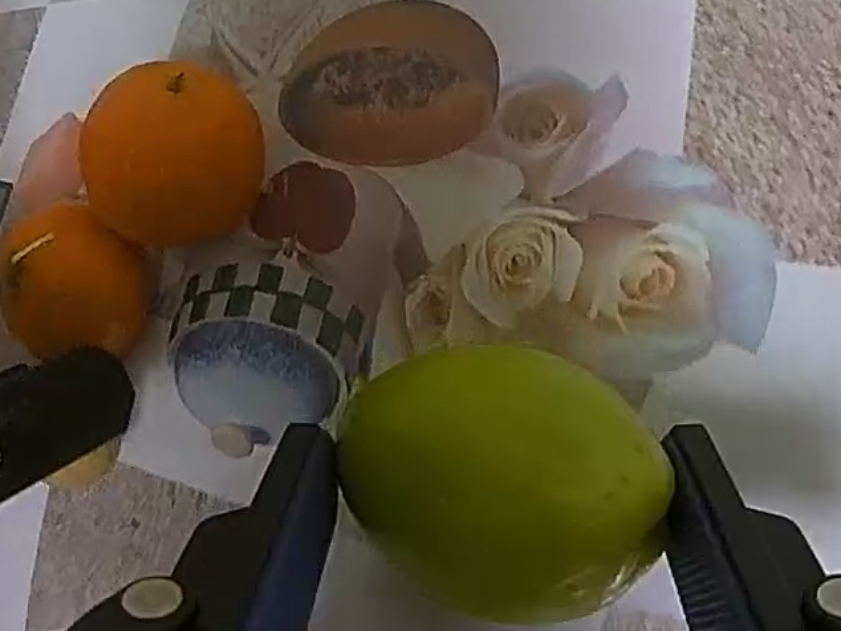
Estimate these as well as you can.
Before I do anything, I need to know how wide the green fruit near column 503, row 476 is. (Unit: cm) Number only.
4.2

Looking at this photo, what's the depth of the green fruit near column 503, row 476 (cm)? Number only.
9.7

